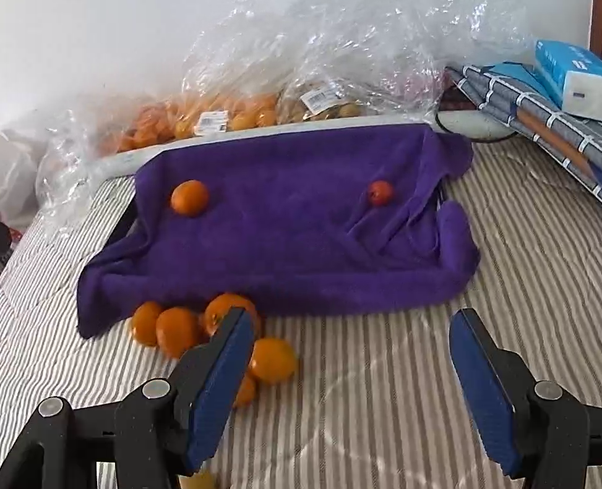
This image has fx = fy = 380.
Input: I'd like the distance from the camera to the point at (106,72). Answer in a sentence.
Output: Relative to the camera, the point at (106,72) sits at a depth of 55.3cm.
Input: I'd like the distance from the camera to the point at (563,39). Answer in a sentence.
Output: Relative to the camera, the point at (563,39) sits at a depth of 45.1cm.
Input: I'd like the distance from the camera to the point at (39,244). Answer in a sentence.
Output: Relative to the camera, the point at (39,244) sits at a depth of 45.6cm.
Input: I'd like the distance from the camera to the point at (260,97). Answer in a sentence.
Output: Relative to the camera, the point at (260,97) sits at a depth of 50.0cm.
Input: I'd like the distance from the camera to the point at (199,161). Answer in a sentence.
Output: Relative to the camera, the point at (199,161) sits at a depth of 44.5cm.
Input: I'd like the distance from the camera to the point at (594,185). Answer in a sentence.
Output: Relative to the camera, the point at (594,185) sits at a depth of 28.0cm.
